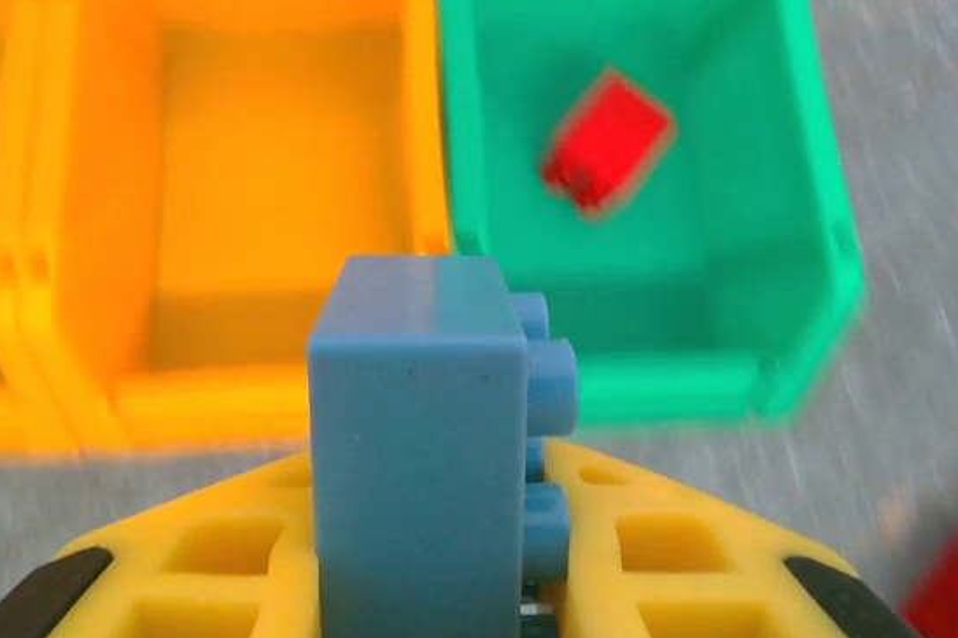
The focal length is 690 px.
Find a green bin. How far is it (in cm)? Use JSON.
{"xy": [706, 300], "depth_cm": 27.3}
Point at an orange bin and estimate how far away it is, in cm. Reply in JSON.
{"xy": [239, 106], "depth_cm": 28.5}
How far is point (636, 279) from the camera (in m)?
0.276
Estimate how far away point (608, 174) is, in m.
0.252
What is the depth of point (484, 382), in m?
0.061
